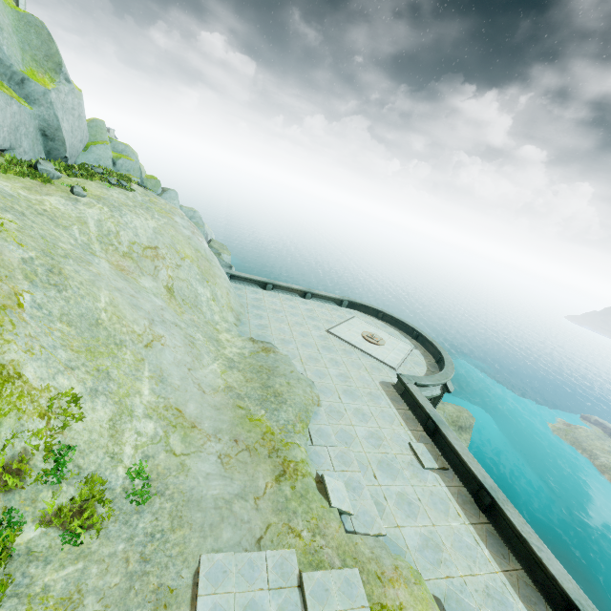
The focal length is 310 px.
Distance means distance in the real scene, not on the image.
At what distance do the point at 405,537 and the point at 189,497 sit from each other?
707 centimetres

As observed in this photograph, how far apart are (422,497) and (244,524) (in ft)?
23.5

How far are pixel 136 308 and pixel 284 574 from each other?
9.98 metres

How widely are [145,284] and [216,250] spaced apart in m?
14.1

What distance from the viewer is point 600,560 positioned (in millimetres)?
28938

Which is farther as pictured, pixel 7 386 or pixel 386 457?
pixel 386 457

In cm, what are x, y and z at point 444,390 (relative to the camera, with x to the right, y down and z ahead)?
(918, 565, 2019)

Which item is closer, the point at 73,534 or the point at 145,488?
the point at 73,534

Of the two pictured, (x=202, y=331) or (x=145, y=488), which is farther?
(x=202, y=331)

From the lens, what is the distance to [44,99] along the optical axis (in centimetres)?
1596

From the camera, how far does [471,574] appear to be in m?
9.61

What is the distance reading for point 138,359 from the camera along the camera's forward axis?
428 inches

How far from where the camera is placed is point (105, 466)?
8.09 metres

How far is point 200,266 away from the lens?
19141 millimetres

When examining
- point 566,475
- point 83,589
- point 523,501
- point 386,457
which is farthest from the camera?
point 566,475

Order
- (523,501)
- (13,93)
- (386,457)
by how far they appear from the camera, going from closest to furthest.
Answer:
1. (386,457)
2. (13,93)
3. (523,501)

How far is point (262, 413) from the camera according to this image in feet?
40.2

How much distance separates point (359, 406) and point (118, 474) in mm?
10876

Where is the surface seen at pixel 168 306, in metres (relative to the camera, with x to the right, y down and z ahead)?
(-6.58, 0.07, 14.67)

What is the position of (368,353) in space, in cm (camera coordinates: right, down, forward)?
(440, 340, 2152)

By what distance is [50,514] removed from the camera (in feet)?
22.0

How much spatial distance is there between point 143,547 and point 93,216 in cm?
1363

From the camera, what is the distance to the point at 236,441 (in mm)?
10641
